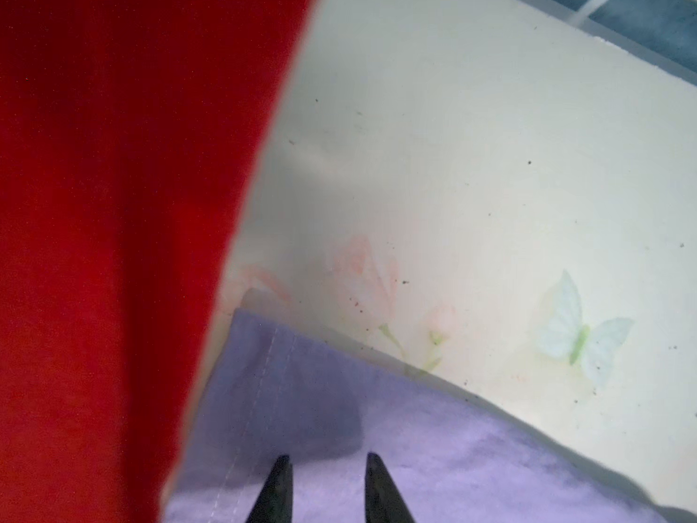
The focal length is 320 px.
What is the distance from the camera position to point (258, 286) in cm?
10.4

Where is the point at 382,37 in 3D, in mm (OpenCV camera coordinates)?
(12, -77, 122)

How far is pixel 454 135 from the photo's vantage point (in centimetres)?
12.7

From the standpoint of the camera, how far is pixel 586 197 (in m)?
0.143

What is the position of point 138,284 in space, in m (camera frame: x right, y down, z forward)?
(-0.064, 0.007, 0.091)

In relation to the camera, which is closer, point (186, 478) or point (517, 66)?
point (186, 478)

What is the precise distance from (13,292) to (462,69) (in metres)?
0.165

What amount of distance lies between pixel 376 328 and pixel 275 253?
0.044 m

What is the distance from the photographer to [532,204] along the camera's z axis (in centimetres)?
13.5

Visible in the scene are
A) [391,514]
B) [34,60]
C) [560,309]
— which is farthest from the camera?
[560,309]

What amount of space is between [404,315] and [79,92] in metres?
0.122

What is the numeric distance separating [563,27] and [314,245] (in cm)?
14.0

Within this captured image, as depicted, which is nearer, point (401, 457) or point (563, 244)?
point (401, 457)

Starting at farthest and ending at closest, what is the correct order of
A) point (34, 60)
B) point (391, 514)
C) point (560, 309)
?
point (560, 309), point (34, 60), point (391, 514)

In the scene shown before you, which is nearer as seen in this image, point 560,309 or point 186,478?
point 186,478

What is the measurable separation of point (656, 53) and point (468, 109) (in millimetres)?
111

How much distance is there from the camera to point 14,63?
0.086 metres

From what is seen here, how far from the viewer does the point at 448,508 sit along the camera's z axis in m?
0.116

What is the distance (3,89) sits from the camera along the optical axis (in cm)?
8.5

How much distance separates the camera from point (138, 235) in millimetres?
92

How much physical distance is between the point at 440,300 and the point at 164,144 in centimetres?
10.6

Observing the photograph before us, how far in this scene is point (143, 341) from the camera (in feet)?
0.296

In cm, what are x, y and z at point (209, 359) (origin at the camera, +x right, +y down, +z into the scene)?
(-4.4, 2.9, 9.6)
